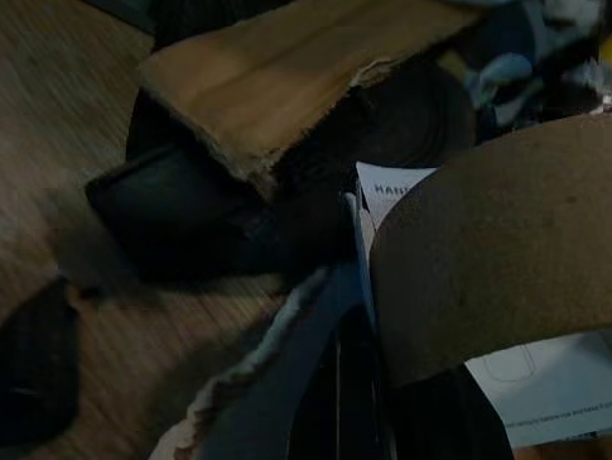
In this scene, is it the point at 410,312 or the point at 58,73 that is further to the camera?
the point at 58,73

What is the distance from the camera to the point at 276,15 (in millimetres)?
155

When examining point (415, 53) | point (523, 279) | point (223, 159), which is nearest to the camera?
point (523, 279)

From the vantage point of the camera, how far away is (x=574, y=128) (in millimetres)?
69

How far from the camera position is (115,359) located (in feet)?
0.445

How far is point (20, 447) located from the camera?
0.401 ft

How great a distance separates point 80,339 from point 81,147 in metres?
0.062

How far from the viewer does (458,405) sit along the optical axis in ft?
0.221

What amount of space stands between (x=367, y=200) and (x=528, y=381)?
61mm

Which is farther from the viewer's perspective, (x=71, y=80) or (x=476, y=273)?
(x=71, y=80)

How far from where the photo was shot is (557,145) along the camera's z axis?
2.67 inches

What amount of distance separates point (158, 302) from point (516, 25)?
16.0 centimetres

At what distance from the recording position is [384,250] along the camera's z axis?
0.088 meters

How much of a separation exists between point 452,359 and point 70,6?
193 millimetres

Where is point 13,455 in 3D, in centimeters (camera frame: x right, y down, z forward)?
(-6.7, 5.2, 12.1)

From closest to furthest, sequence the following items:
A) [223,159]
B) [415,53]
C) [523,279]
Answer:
[523,279] < [223,159] < [415,53]

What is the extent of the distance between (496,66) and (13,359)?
17.9cm

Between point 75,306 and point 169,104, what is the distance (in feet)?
0.197

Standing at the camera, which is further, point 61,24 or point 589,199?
point 61,24

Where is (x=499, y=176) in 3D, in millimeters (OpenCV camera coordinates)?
(27, -7, 69)

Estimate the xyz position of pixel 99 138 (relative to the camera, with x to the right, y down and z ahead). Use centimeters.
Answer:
(-6.6, -2.9, 16.9)

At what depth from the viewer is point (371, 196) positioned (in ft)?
0.396

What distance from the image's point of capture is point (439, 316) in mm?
66
